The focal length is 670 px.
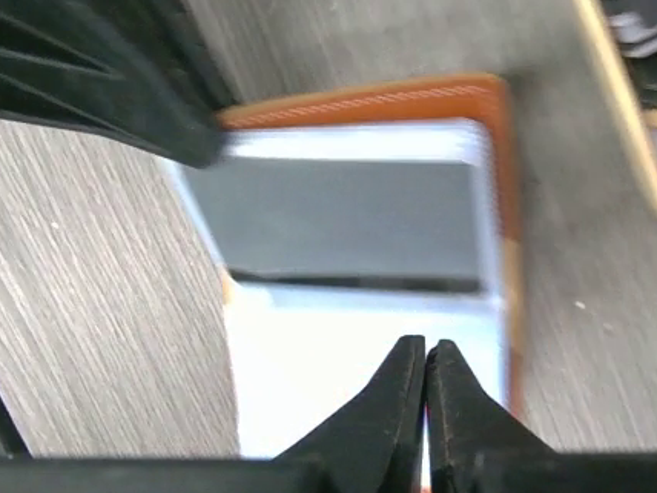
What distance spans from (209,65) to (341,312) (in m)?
0.088

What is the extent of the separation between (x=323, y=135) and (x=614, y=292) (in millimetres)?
107

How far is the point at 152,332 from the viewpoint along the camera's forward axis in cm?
25.9

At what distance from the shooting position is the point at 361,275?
0.211m

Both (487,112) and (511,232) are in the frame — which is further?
(511,232)

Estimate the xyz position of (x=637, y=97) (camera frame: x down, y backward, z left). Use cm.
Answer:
(-4.2, -17.4, -8.6)

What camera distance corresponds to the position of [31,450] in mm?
287

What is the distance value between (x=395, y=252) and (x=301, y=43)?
3.00 inches

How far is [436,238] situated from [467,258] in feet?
0.040

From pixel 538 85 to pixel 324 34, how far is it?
0.230 feet

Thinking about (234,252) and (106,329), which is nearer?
(234,252)

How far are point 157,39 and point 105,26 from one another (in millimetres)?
16

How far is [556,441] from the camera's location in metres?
0.221

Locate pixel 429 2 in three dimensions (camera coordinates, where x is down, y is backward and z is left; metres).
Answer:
(-0.076, -0.206, -0.032)

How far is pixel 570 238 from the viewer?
0.677 ft

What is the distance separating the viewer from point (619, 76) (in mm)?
153

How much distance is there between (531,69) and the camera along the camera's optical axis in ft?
0.657

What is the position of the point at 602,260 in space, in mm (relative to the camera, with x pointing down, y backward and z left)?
(4, -204, -89)

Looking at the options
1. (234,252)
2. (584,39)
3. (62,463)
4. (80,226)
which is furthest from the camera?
(80,226)

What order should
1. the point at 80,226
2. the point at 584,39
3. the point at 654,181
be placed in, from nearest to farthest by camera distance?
the point at 654,181, the point at 584,39, the point at 80,226

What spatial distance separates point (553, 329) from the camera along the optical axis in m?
0.213

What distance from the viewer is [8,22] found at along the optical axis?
0.499 feet
